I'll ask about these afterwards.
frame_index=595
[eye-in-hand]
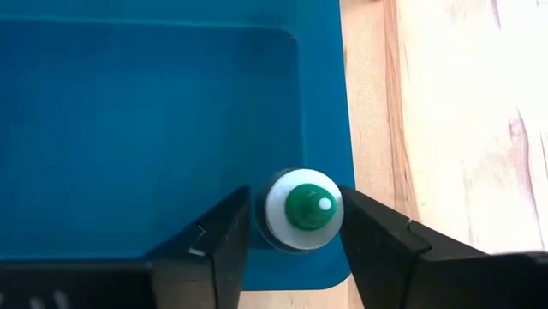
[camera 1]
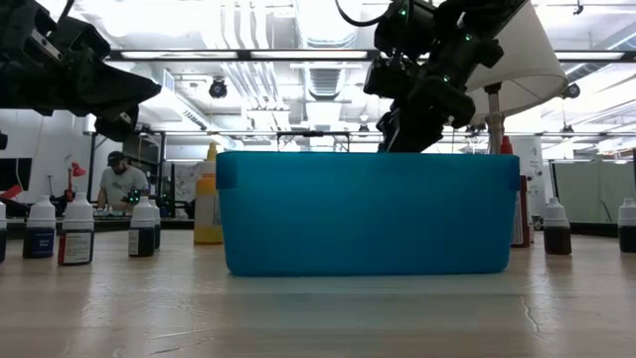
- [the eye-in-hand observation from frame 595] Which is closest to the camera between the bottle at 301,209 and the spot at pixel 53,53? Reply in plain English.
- The closer one is the bottle at 301,209.
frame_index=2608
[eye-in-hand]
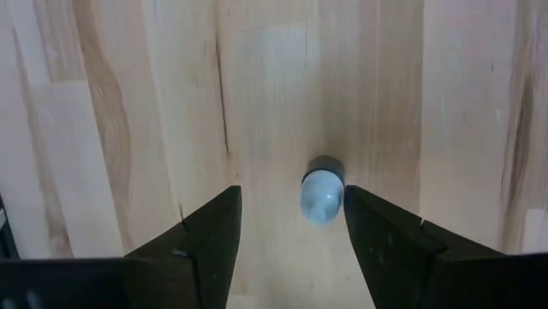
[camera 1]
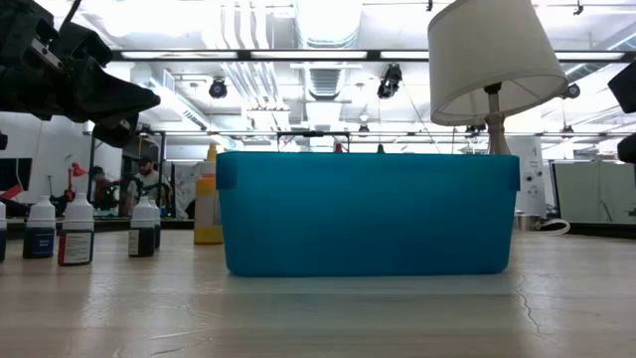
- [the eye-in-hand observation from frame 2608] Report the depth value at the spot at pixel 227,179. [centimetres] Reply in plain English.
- 15.3 centimetres from the camera.
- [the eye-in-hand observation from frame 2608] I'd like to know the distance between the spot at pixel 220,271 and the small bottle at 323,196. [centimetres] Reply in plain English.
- 4.8 centimetres
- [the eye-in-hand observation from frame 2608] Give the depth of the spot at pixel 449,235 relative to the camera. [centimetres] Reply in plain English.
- 6.8 centimetres from the camera.
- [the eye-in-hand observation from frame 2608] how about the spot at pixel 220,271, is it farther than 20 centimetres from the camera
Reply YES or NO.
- NO
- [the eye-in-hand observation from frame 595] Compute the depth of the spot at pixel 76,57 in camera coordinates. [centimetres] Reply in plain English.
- It's 20.0 centimetres away.
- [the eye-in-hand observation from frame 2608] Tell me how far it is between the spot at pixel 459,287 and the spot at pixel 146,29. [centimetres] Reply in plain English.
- It comes to 16.5 centimetres.
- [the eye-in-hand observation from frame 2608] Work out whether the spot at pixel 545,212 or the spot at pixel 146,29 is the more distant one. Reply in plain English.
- I'd go with the spot at pixel 146,29.
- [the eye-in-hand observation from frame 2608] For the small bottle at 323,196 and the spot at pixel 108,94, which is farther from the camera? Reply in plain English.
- The spot at pixel 108,94 is further away.
